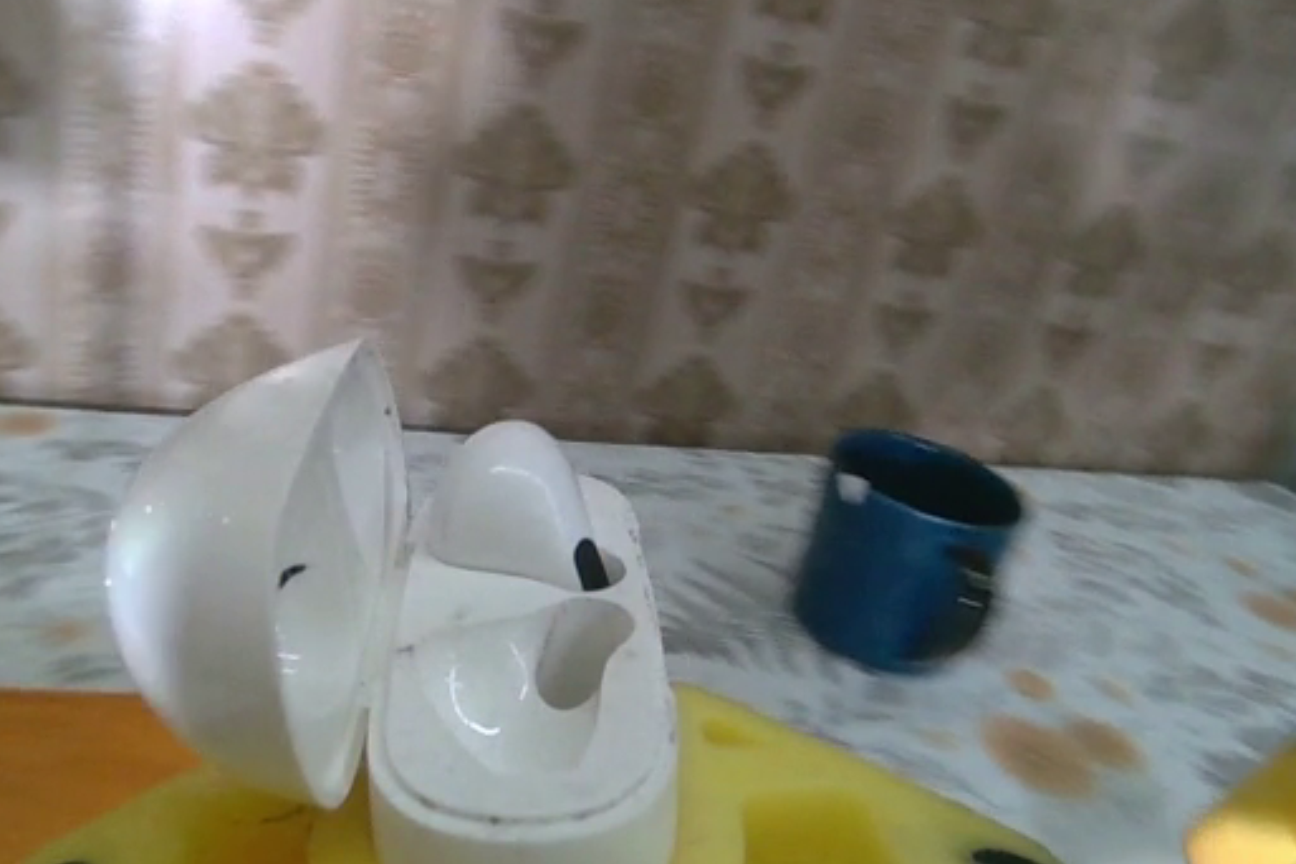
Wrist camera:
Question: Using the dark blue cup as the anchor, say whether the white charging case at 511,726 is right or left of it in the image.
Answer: left

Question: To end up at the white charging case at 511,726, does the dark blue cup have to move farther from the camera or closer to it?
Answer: closer

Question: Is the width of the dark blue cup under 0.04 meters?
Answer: no

